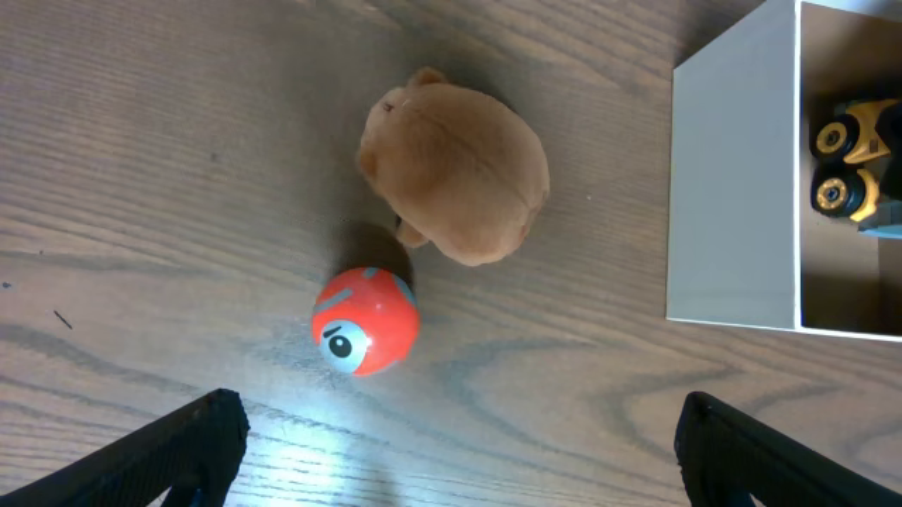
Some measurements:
Looking at this frame, how far are the fingertips from the brown plush toy at (453, 155)?
A) 10.8 inches
B) 6.0 inches
B)
From the wrist camera, does the orange ball at (364, 326) show up left or right of the gripper?
A) left
B) right
A)
How far away along the pointing direction is the box at (775, 268) from the gripper fingertips?
A) 1.2 inches
B) 2.5 inches
C) 5.3 inches
C)
What is the distance that the fingertips are from the eye at (343, 344)?
A) 5.7 inches
B) 11.8 inches
C) 4.0 inches
D) 8.2 inches
A)
find the forward offset of the orange ball at (364, 326) from the fingertips along the gripper's axis
A) 2.5 inches
B) 4.6 inches
C) 8.8 inches
B)
Relative to the gripper, how far over to the left or right is the box at (775, 268)?
A) left 6.5 inches
B) right 6.5 inches
B)
